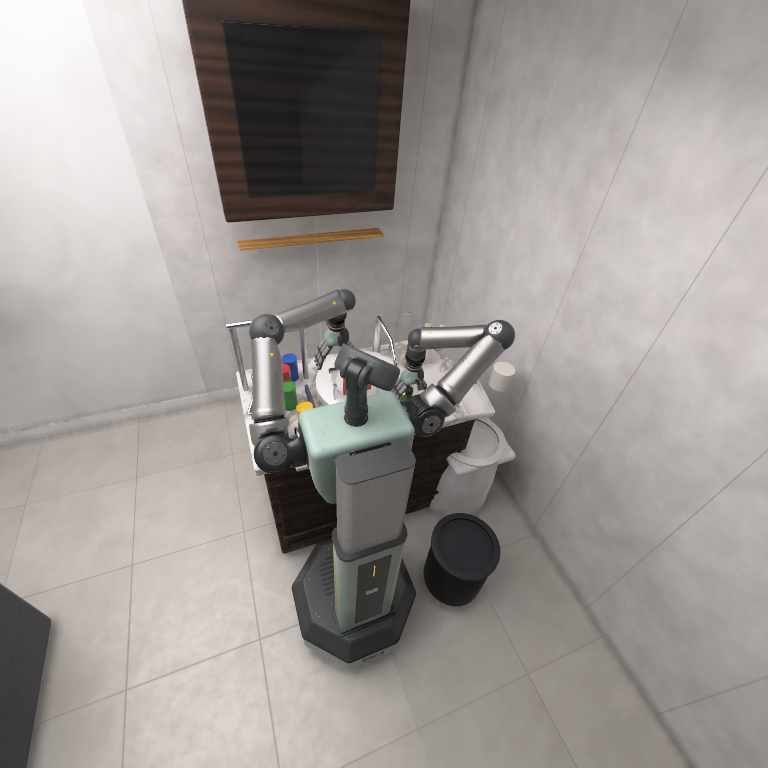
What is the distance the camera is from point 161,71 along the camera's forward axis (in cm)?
170.5

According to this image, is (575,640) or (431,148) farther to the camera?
(431,148)

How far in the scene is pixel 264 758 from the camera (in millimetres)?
1602

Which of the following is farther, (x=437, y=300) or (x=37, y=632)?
(x=437, y=300)

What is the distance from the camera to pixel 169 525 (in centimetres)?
225.6

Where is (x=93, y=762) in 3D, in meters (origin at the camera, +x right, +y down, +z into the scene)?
(-1.100, 1.434, 1.562)

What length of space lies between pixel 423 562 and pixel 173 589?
1257 mm

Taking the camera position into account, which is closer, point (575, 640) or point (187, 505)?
point (575, 640)

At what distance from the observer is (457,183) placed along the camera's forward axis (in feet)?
7.865

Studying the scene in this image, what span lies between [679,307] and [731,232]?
10.01 inches

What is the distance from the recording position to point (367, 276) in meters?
2.721

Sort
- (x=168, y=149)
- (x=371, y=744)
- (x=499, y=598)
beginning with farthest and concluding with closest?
1. (x=499, y=598)
2. (x=168, y=149)
3. (x=371, y=744)

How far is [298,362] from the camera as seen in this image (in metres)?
2.058

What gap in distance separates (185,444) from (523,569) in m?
2.160

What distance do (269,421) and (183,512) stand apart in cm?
157.3

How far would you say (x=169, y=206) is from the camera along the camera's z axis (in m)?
2.039

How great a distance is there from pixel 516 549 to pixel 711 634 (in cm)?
92.3

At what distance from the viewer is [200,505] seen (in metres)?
2.354

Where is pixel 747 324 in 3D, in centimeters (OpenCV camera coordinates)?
(104.0, -17.0, 118.0)

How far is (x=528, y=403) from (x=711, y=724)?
1.418m

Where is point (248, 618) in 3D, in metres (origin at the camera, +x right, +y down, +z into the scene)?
(-0.641, 1.110, 1.951)

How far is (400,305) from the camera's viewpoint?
117.51 inches

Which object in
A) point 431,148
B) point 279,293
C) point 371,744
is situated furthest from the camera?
point 279,293
